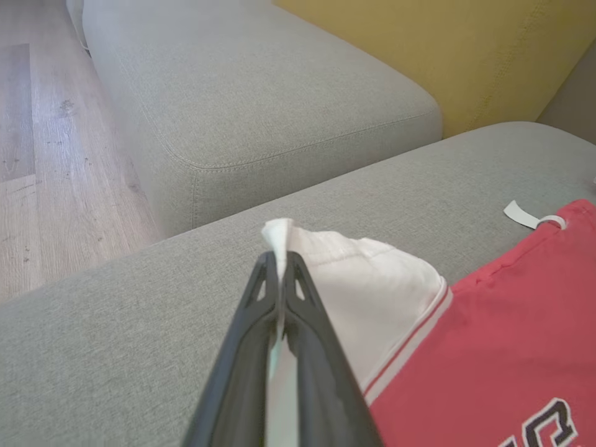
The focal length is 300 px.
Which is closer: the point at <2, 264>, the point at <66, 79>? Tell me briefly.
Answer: The point at <2, 264> is closest.
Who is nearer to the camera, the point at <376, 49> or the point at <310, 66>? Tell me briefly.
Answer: The point at <310, 66> is the nearer one.
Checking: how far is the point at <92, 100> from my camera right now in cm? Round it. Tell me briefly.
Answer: About 112 centimetres.
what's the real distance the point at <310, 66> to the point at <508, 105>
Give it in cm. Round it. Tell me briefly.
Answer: Best guess: 41 centimetres.
